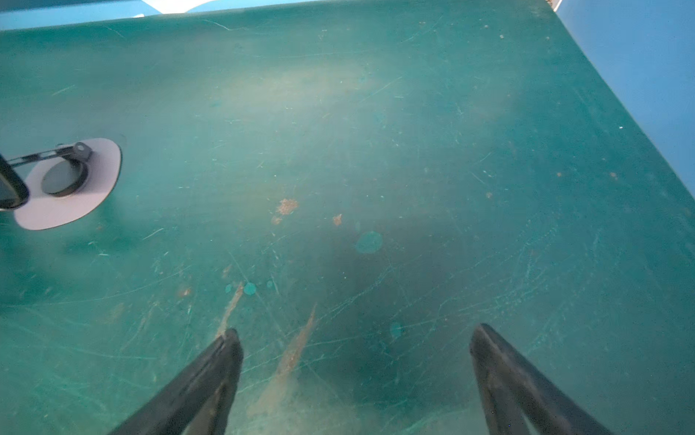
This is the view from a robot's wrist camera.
the point at x=296, y=358 depth value	153 mm.
the point at x=630, y=170 observed depth	183 mm.
farther of the point at x=249, y=105 and the point at x=546, y=173	The point at x=249, y=105.
